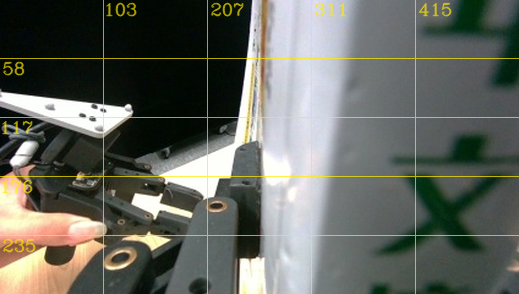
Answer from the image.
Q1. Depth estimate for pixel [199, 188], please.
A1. Approximately 38.4cm.

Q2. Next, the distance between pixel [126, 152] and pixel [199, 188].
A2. Approximately 111.5cm.

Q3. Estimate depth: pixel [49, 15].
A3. Approximately 90.5cm.

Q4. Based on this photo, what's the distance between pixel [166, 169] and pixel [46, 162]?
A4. Approximately 131.8cm.

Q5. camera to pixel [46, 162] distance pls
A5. Approximately 20.3cm.

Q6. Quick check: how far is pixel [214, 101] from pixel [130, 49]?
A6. Approximately 51.9cm.

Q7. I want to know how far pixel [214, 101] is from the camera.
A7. Approximately 151.5cm.

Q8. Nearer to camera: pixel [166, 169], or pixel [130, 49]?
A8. Pixel [130, 49].

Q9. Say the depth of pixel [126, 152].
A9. Approximately 133.5cm.

